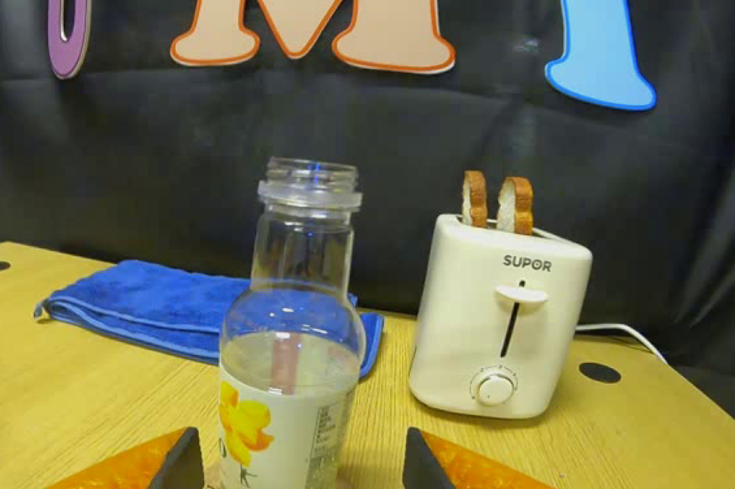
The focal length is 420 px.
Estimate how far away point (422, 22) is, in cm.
36.1
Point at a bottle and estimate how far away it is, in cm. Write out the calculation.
Location: (294, 336)
Endpoints: (221, 335), (363, 354)
Size in pixels = sqrt((363 - 221)^2 + (354 - 335)^2) = 143 px
Actual size: about 4.7 cm
Distance from the camera = focal length * actual size / size in pixels = 420 * 4.7 / 143 = 13.8 cm
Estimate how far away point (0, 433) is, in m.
0.173
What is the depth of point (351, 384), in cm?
13.7
